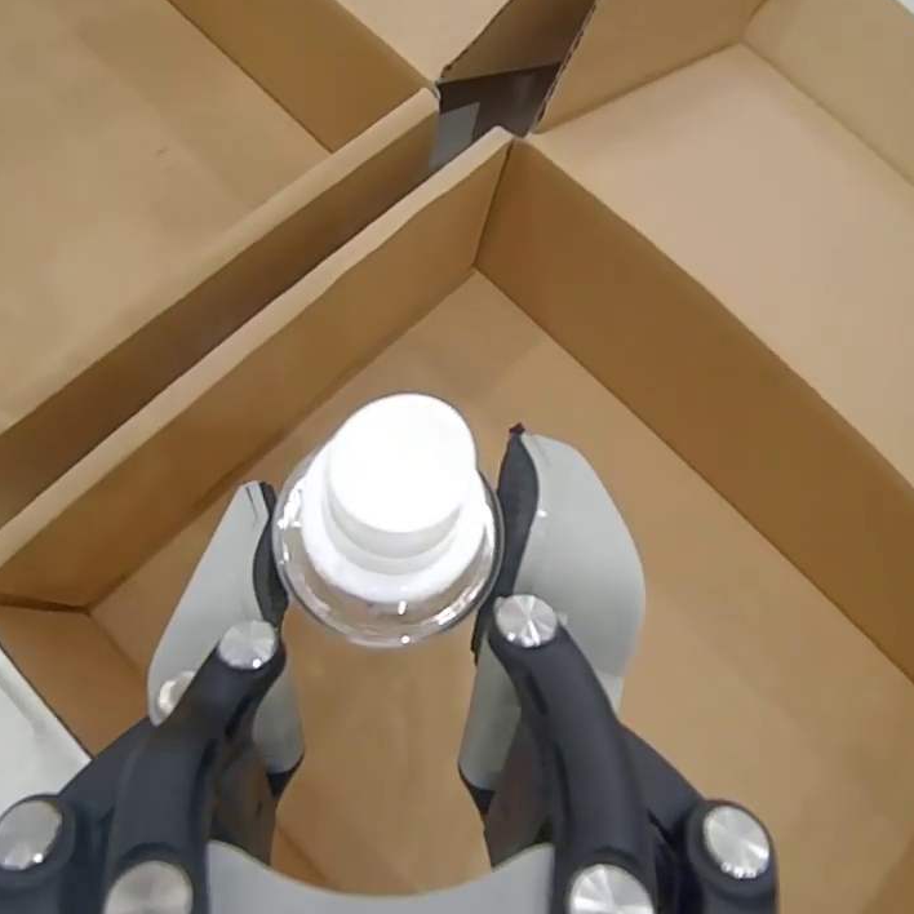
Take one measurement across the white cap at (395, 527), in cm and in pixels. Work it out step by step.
Physical size ≈ 3.2 cm
Opposite edges: (395, 395), (395, 603)
Size in pixels = 603 - 395 = 208 px
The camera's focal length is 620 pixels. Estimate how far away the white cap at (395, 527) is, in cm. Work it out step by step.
Depth = focal length * physical size / size in pixels = 620 * 3.2 / 208 = 9.5 cm
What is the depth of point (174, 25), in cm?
27.8
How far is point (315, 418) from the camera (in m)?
0.238
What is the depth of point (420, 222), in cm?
19.2
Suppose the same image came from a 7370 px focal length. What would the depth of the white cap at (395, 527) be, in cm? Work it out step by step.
Depth = focal length * physical size / size in pixels = 7370 * 3.2 / 208 = 113.4 cm
